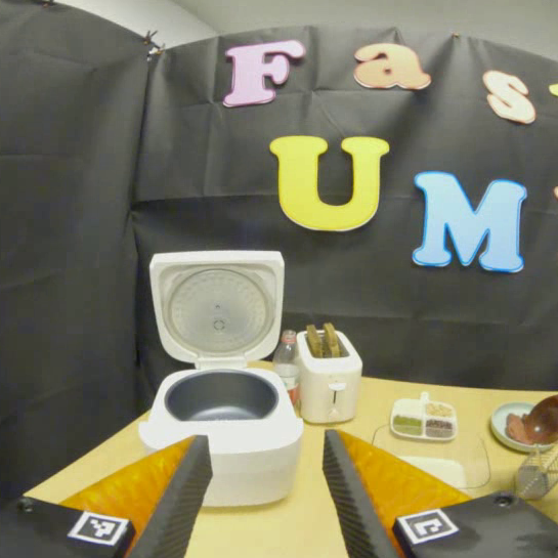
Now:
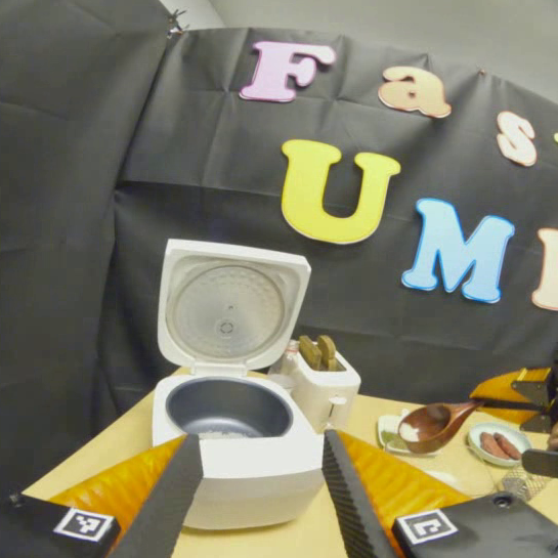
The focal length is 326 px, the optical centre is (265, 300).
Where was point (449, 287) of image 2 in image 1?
[465, 260]
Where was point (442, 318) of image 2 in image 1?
[463, 294]
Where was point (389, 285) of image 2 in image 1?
[401, 265]
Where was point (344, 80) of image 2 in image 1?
[318, 69]
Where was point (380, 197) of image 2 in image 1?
[374, 179]
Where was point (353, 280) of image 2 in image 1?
[363, 264]
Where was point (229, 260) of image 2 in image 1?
[206, 266]
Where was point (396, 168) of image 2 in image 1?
[385, 148]
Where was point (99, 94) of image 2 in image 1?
[94, 127]
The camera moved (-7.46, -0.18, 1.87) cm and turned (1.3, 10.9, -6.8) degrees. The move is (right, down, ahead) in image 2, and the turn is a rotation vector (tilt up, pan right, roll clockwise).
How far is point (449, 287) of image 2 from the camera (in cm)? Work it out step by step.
Same point in image 1: (465, 260)
Lens distortion: too large to triangulate
Depth ≈ 48.1 cm
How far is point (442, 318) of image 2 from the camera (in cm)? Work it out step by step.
Same point in image 1: (463, 294)
Lens distortion: too large to triangulate
Depth ≈ 49.9 cm
